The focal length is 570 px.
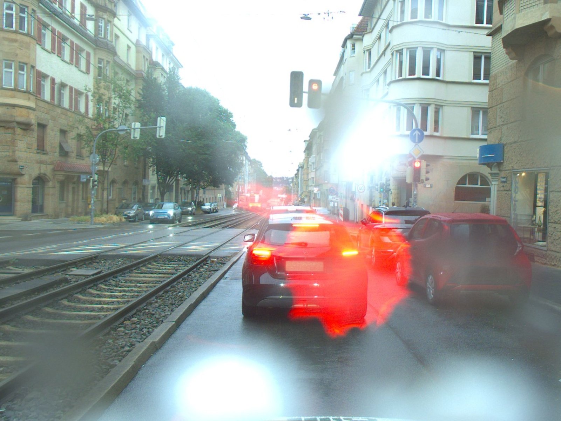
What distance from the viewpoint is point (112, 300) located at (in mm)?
9977

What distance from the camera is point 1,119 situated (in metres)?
33.9

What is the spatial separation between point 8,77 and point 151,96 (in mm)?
22764

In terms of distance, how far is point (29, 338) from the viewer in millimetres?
7171

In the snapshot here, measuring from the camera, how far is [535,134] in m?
15.6

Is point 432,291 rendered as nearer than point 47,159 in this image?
Yes

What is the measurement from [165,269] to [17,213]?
975 inches

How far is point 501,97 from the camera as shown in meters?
18.2

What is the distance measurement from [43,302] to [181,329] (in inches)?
115

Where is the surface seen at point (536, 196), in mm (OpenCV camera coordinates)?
(7802, -395, 16982)

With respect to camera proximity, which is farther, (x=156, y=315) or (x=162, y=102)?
(x=162, y=102)

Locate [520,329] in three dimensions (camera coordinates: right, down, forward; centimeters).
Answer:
(369, 174, 858)

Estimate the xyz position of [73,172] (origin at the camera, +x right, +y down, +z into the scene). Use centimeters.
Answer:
(-1492, -264, 4141)

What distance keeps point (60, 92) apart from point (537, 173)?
109 ft

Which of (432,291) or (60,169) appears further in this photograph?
(60,169)

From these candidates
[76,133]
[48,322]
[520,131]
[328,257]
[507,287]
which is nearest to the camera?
[328,257]

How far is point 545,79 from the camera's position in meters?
16.5

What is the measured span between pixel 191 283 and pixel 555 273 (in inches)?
321

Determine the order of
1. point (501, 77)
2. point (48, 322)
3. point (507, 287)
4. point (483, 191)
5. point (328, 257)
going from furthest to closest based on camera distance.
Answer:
point (483, 191), point (501, 77), point (507, 287), point (48, 322), point (328, 257)

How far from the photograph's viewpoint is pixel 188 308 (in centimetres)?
806

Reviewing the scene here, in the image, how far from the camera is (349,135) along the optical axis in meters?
57.4

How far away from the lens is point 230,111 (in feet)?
262

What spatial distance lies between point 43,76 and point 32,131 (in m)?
4.43
